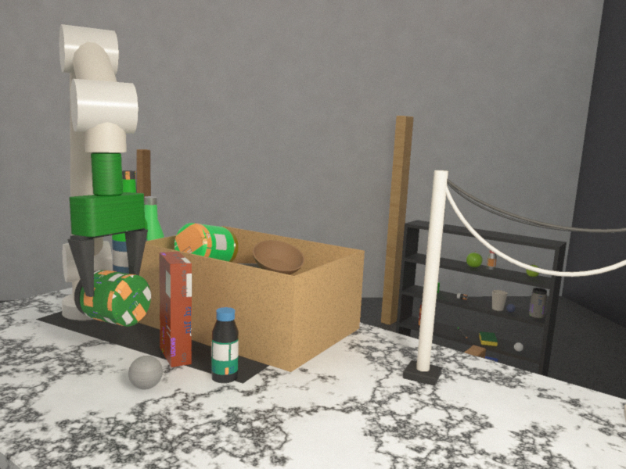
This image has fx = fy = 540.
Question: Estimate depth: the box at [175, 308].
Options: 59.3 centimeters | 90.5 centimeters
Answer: 90.5 centimeters

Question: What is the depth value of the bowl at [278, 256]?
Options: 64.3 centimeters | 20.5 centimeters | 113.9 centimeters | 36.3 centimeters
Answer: 113.9 centimeters

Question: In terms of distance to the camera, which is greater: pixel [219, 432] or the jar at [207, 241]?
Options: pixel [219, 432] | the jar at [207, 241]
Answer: the jar at [207, 241]

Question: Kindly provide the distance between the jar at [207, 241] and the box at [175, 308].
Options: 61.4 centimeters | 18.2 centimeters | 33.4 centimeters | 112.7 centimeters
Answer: 18.2 centimeters

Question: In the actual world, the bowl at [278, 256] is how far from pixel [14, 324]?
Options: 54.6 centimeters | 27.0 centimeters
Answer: 54.6 centimeters

